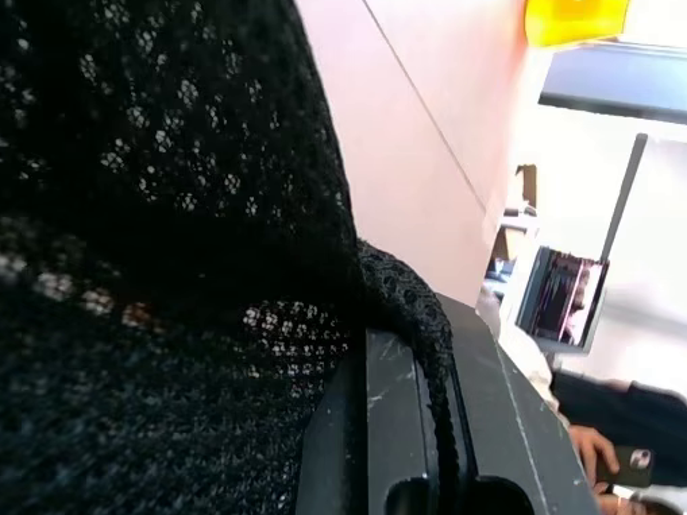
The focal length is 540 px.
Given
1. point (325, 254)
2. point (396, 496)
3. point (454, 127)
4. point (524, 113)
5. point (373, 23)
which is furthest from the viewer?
point (524, 113)

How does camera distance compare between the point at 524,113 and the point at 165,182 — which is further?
the point at 524,113

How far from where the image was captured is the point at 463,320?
7.6cm

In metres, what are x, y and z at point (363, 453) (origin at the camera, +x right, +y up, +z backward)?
(0.002, -0.022, -0.059)

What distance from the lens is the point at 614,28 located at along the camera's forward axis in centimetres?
47.9

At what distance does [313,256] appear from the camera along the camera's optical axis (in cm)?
7.6

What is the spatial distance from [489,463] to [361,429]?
0.015 meters

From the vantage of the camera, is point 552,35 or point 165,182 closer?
point 165,182

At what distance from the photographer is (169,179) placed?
2.69 inches

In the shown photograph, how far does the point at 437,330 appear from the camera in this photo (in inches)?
2.80

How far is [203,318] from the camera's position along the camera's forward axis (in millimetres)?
75

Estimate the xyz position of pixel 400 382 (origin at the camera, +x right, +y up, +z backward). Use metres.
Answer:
(0.007, -0.016, -0.065)

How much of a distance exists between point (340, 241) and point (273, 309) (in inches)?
0.56

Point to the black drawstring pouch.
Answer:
(126, 283)

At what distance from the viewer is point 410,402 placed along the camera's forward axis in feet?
0.208

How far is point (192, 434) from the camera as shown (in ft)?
0.220

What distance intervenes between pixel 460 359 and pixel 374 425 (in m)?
0.015

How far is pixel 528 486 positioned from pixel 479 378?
0.015 meters
